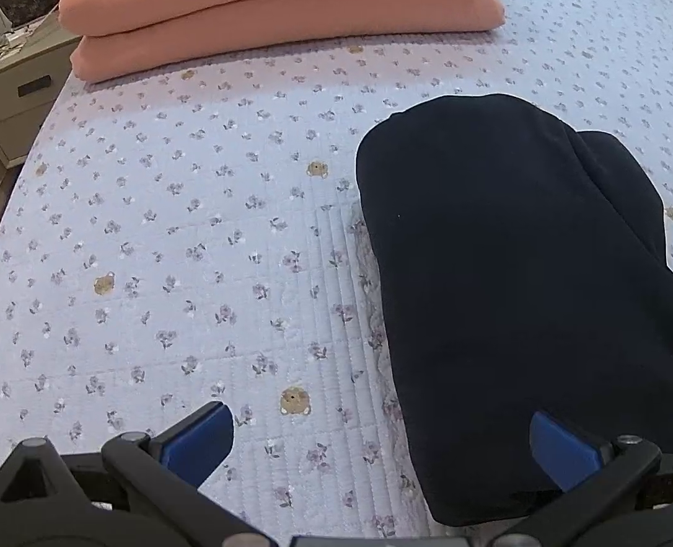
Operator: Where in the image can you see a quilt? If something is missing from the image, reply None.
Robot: [167, 232]
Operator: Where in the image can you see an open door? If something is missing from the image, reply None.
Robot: None
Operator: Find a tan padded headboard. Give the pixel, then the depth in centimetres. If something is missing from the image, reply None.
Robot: None
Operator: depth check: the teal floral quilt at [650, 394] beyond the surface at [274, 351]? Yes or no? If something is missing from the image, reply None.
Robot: None
